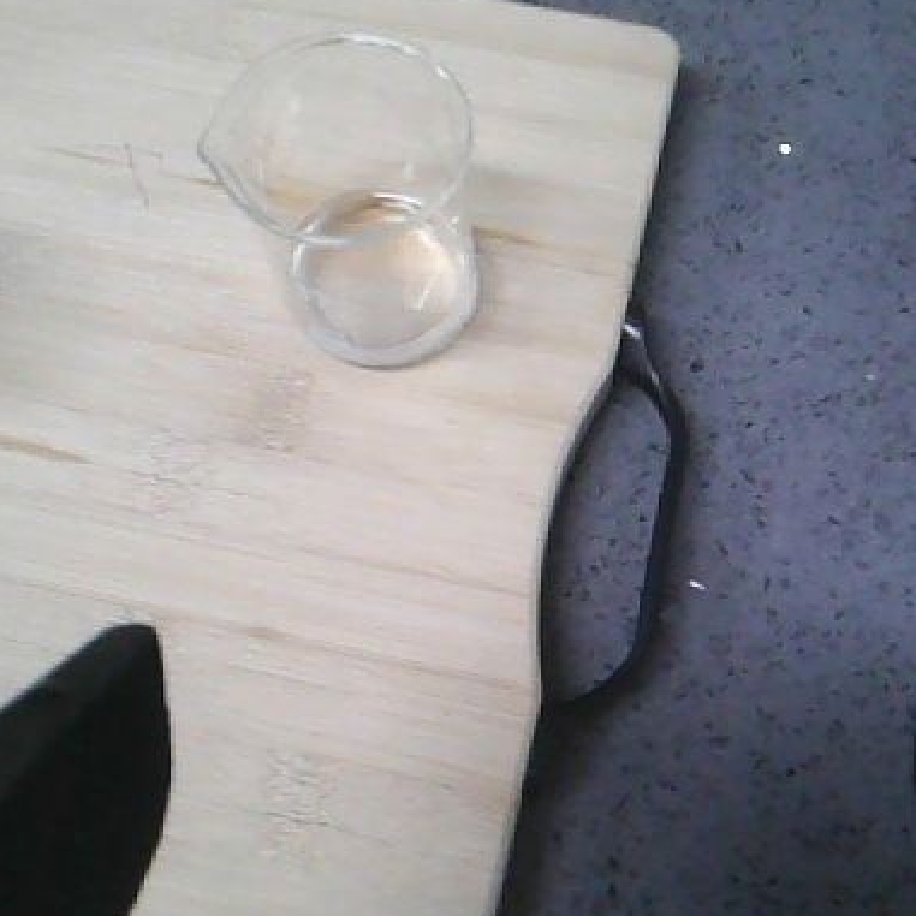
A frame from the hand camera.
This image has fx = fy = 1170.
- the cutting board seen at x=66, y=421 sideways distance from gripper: left: 10.9cm
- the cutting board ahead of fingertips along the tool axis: 14.6cm
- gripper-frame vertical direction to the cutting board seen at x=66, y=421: down
